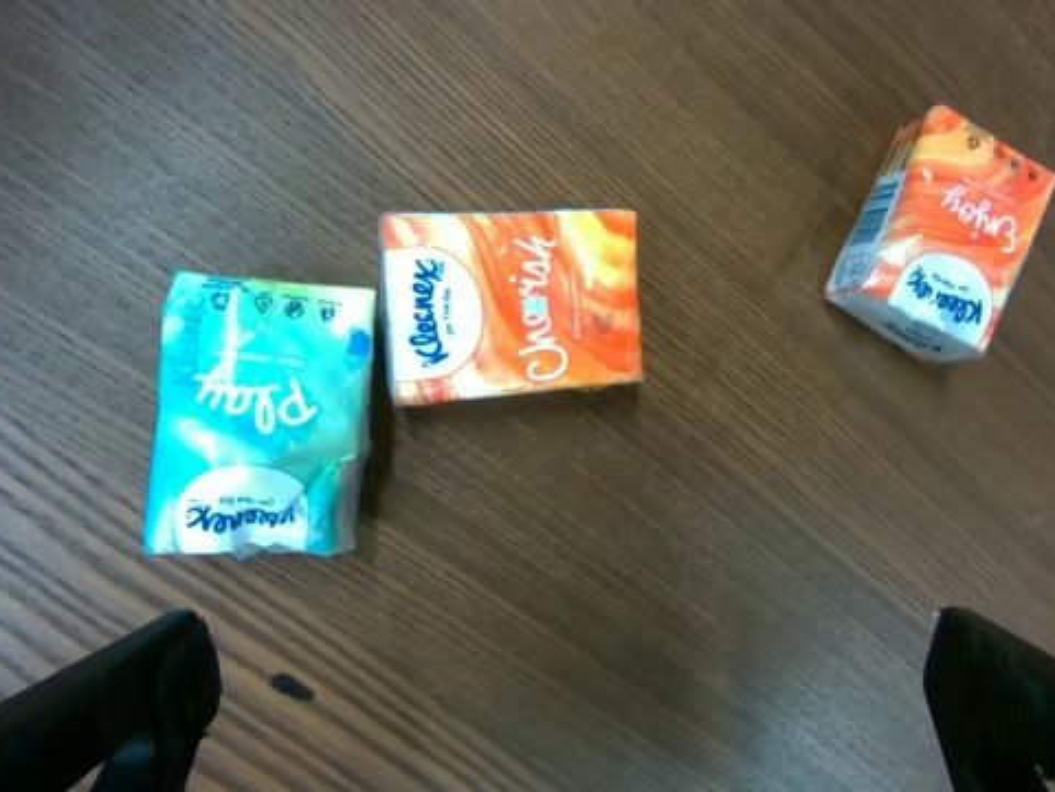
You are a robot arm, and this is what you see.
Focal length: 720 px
- Suppose the orange pack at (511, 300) stays put and the teal packet at (267, 339) gets nudged toward it. Seen from the camera, does the teal packet at (267, 339) slide left or right?
- right
- After a left-right flip of the image, is the teal packet at (267, 339) to the right or left of the orange pack?
- right
- Does dragging the small orange carton at (939, 240) leftward take it away from the middle of the image?
- no
